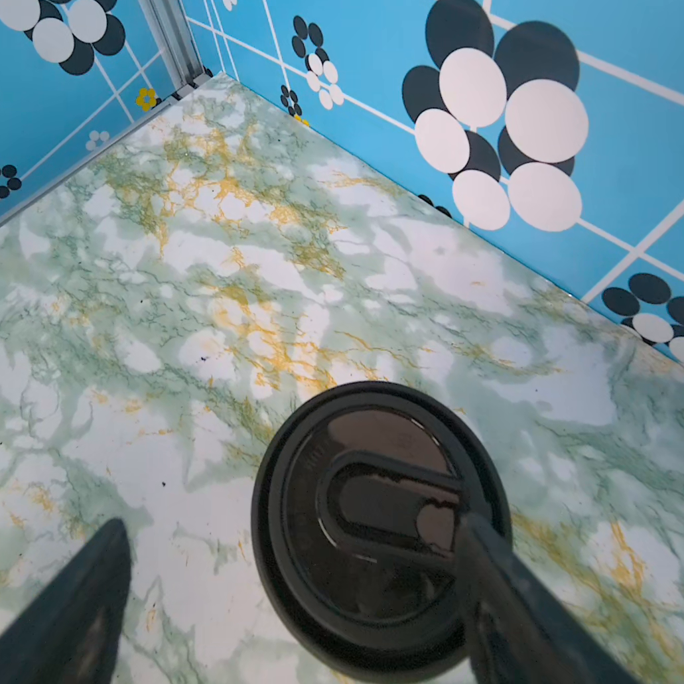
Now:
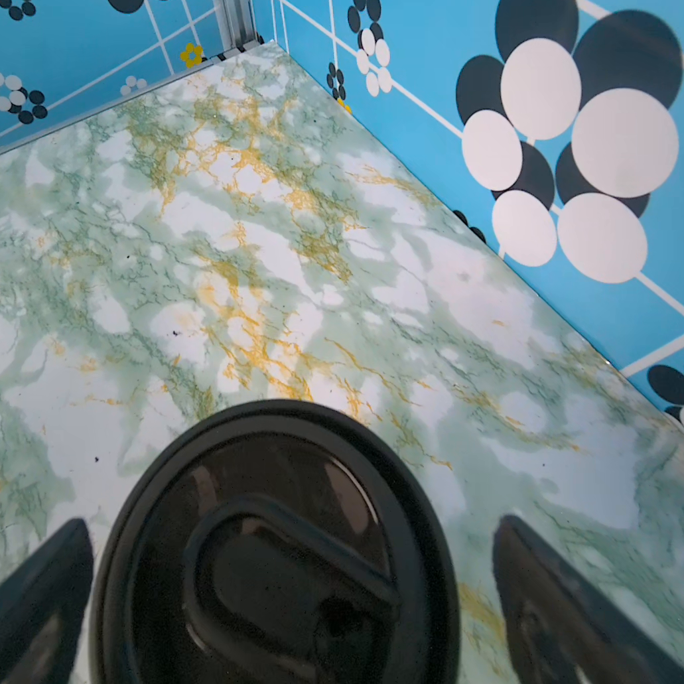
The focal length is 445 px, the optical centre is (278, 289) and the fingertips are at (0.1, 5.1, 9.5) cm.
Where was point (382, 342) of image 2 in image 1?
[384, 323]
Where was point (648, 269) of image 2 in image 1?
[585, 214]
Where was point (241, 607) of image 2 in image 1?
[368, 521]
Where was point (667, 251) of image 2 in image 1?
[596, 198]
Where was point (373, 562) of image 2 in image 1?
[444, 470]
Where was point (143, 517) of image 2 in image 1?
[279, 498]
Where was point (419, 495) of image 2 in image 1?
[461, 425]
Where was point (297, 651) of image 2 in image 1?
[414, 537]
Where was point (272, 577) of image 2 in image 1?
[380, 497]
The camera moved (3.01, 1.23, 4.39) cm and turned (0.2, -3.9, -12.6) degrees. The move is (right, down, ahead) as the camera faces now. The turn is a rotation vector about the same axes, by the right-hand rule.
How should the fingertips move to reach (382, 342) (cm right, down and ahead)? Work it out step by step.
Same point in image 1: (384, 323)
Lens distortion: small
With the camera's turn undone = (384, 323) rotated by (-0.2, 3.9, 12.6) degrees = (406, 351)
Shift in x = 406 - 382 = 24 px
Pixels from centre = 406 - 278 = 128 px
Depth = (focal length × move right - pixels from centre × move ahead) / shift = (445 × 3.01 - 128 × 4.39) / 24 = (1339.45 - 561.92) / 24 = 777.53 / 24 = 32.4 cm
Right of the camera ≈ 7.5 cm
Down from the camera ≈ 3.6 cm
Offset = (right, down, depth) - fingertips = (7.5, 3.6, 32.4) - (0.1, 5.1, 9.5) = (7.4, -1.5, 22.9) cm
Is that point where the fingertips would close? no
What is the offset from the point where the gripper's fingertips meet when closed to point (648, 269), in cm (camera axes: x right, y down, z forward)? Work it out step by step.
Same point in image 1: (585, 214)
Lens distortion: small, but non-square pixels can throw off triangulation
Estimated depth ≈ 25.0 cm
Right of the camera = (x - centre x) × depth / focal length = (648 - 278) × 25.0 / 445 = 20.8 cm
Down from the camera = (y - centre y) × depth / focal length = (269 - 289) × 25.0 / 445 = -1.1 cm
Offset = (right, down, depth) - fingertips = (20.8, -1.1, 25.0) - (0.1, 5.1, 9.5) = (20.7, -6.2, 15.5) cm
Is that point where the fingertips would close? no
